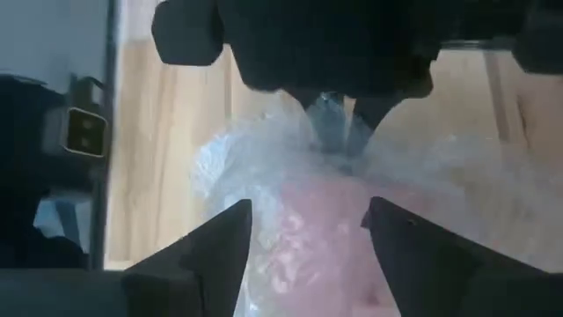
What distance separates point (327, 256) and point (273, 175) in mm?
82

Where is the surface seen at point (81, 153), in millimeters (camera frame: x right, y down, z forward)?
(-190, -6, 267)

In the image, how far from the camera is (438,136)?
0.759 feet

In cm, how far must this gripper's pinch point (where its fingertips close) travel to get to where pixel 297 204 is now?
13.4

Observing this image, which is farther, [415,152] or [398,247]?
[415,152]

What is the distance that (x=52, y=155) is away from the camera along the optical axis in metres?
0.254

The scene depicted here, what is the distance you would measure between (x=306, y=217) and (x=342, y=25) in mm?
185

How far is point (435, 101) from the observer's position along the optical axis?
9.30 inches

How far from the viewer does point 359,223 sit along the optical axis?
229 millimetres

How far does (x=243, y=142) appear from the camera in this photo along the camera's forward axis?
270mm

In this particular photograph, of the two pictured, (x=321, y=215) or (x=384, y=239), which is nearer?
(x=384, y=239)

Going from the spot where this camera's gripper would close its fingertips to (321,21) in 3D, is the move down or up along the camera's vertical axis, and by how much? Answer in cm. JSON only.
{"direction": "up", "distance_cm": 5.4}

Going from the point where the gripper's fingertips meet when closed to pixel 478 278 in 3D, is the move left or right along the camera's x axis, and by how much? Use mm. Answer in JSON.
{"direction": "right", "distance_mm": 28}

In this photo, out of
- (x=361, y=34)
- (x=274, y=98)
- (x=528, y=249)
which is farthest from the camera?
(x=274, y=98)

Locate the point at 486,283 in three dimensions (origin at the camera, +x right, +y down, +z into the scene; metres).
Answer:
(0.038, 0.023, 0.053)

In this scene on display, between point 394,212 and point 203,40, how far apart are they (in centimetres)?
11.3

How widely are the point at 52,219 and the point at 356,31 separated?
366 millimetres

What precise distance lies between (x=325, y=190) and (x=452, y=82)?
0.139 metres

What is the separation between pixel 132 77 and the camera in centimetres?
31.7

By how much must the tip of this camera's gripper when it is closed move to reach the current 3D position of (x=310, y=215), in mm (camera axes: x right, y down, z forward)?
(13, 28, 129)

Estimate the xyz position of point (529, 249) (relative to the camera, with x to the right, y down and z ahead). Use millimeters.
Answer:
(178, 65, 203)

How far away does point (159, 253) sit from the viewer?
0.064 metres

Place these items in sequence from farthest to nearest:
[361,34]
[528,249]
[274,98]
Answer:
[274,98]
[528,249]
[361,34]

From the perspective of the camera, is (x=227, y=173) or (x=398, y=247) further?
(x=227, y=173)

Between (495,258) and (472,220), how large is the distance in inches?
7.24

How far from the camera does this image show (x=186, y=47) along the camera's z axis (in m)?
0.140

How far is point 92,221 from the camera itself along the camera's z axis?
295 mm
